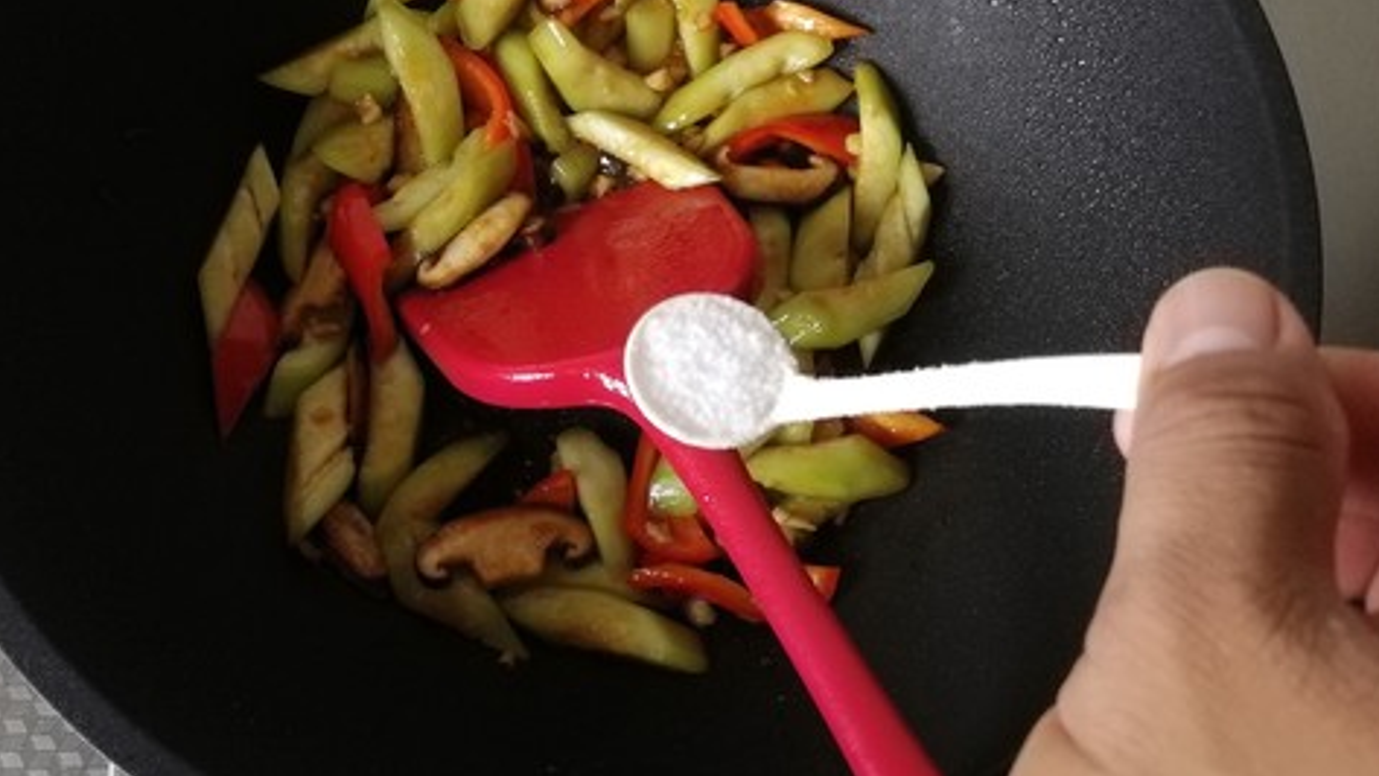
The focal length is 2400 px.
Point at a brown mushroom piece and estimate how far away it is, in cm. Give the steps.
Pixel: (502, 544)
Opposite edges: (418, 555), (590, 532)
Size in the image = sqrt((590 - 418)^2 + (555 - 532)^2) = 174 px
Real size: about 4.5 cm
Depth = focal length * real size / size in the image = 2400 * 4.5 / 174 = 62.1 cm
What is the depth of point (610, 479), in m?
0.636
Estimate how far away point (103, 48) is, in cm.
60.9
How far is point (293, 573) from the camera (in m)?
0.612
